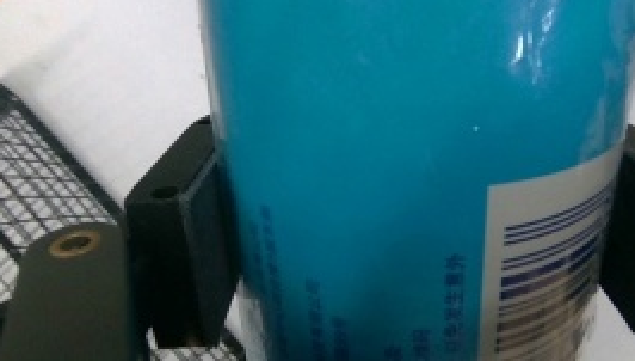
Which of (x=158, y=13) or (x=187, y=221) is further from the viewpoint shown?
(x=158, y=13)

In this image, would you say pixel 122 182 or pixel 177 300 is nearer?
pixel 177 300

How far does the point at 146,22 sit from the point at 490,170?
0.991ft

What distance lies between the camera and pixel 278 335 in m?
0.081

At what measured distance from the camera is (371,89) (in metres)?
0.059

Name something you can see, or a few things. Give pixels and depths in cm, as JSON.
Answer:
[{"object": "blue cylinder", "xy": [418, 147], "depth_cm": 6.1}]

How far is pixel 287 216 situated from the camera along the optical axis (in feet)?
0.233

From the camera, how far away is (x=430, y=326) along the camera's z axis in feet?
0.232

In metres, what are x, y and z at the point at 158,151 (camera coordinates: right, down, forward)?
(-0.092, -0.017, 0.315)

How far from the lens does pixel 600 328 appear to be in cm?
27.4

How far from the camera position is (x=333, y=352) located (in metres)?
0.076

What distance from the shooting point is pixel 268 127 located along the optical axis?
6.7 cm

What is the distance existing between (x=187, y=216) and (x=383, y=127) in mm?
32

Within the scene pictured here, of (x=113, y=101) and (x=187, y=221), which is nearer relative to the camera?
(x=187, y=221)

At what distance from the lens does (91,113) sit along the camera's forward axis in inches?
12.69

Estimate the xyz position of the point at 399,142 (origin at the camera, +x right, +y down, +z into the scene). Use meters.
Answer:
(0.010, -0.005, 0.061)

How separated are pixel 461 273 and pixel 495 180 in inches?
0.53

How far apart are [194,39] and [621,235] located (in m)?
0.279
